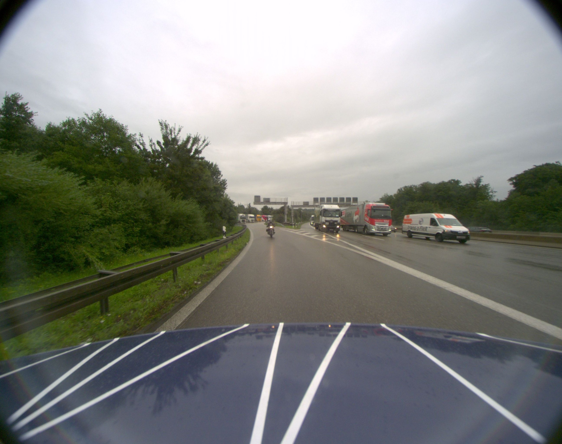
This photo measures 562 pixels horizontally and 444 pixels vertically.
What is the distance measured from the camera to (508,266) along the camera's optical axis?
7.25m

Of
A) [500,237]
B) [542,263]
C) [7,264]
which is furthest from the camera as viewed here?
[500,237]

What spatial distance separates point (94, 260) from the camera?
21.4 feet

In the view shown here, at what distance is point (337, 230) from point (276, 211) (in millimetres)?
48698

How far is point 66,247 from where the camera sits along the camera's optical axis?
6649 mm

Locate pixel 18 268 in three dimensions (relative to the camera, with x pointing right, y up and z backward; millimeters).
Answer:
(-7740, -1303, -5794)

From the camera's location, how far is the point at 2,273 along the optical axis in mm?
5821

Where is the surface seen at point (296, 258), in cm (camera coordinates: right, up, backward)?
(63, -153, -869)

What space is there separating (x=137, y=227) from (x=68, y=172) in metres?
9.86

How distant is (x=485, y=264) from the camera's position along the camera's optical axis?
7620mm

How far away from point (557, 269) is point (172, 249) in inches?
709

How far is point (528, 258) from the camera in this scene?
9.28 metres

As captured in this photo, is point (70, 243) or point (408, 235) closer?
point (70, 243)

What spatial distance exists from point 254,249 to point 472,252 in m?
12.5

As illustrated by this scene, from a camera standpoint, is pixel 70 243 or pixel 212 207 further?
pixel 212 207

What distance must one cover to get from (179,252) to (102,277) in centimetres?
515

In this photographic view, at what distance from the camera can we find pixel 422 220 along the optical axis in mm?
19364

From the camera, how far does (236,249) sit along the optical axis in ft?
35.4

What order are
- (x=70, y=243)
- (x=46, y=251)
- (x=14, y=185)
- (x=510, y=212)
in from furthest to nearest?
(x=510, y=212), (x=70, y=243), (x=46, y=251), (x=14, y=185)

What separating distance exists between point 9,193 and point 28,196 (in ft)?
4.15

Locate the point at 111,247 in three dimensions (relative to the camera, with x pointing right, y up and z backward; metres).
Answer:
(-6.71, -0.90, -7.79)

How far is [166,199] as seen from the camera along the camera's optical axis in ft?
48.3

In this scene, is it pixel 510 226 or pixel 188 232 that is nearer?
pixel 188 232
